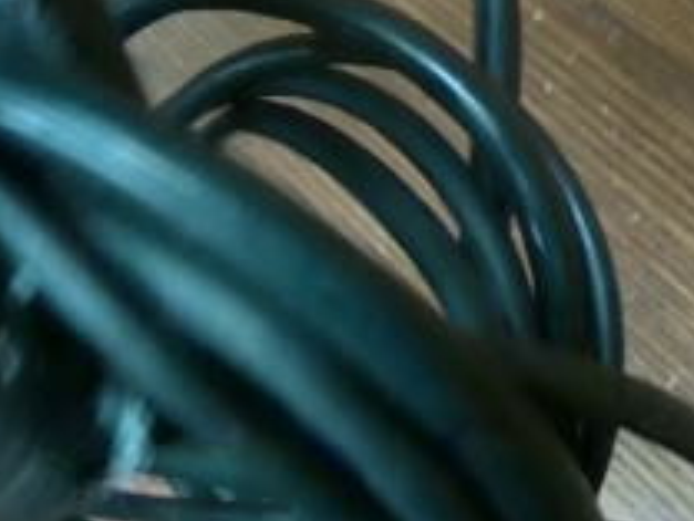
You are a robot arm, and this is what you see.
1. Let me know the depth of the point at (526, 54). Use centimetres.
26.6
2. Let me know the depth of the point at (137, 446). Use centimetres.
6.5
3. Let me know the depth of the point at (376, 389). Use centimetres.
6.2
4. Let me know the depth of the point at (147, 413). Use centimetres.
6.5
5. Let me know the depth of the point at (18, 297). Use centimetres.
6.2
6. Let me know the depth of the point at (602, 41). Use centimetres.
25.4
